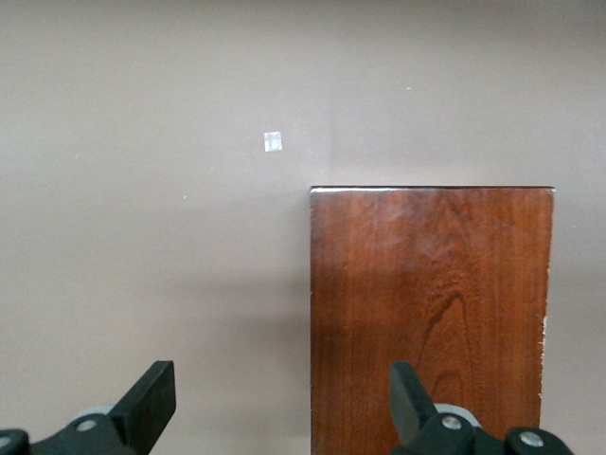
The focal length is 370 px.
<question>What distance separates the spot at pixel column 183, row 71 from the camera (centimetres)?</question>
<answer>56.7 cm.</answer>
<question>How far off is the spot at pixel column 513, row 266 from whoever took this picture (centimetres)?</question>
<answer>38.7 cm.</answer>
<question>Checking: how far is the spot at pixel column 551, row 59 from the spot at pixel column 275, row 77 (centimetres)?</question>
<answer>43.0 cm.</answer>
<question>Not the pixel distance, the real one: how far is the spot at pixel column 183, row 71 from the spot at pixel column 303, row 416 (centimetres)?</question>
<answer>59.8 cm.</answer>
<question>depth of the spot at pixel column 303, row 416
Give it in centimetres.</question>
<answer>62.5 cm.</answer>
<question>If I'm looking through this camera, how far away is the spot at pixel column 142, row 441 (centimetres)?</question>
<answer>12.4 cm.</answer>
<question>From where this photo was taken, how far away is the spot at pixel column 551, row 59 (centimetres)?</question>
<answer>56.5 cm.</answer>
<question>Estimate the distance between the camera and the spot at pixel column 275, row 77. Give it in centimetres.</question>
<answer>56.8 cm.</answer>
